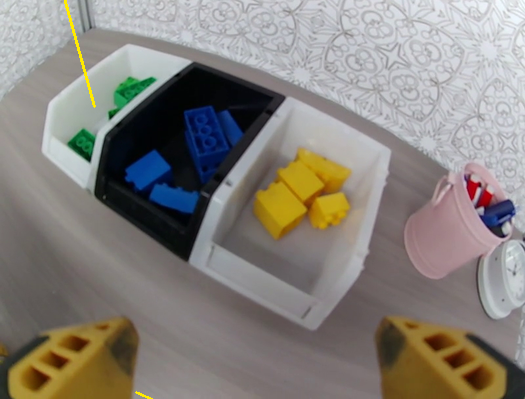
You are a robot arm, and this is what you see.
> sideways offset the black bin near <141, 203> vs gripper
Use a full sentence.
In the left-right direction, the black bin near <141, 203> is displaced from the claw by 10.5 cm left.
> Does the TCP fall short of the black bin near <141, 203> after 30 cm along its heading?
No.
